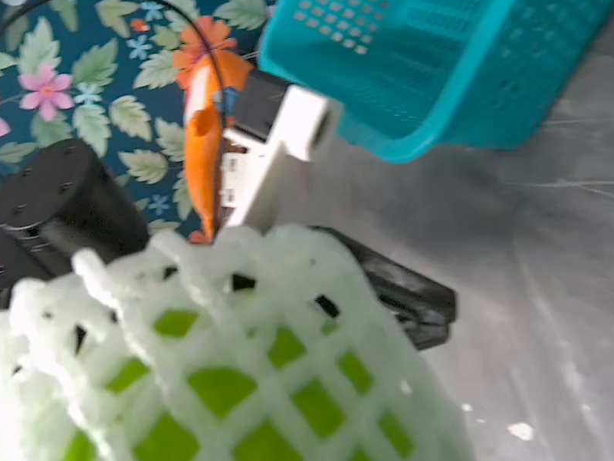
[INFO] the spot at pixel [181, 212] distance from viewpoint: 79.1 centimeters.
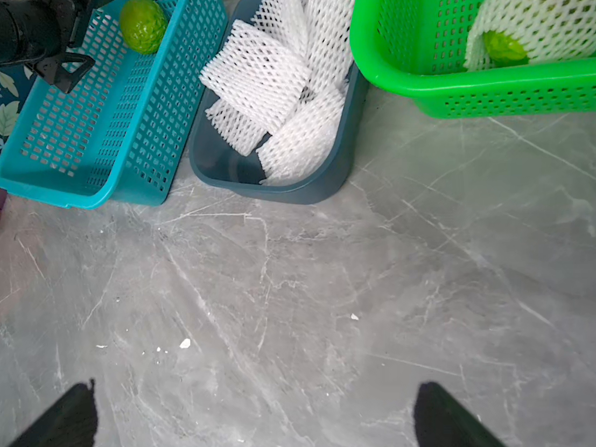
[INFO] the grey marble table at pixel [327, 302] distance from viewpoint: 33.2 centimeters.
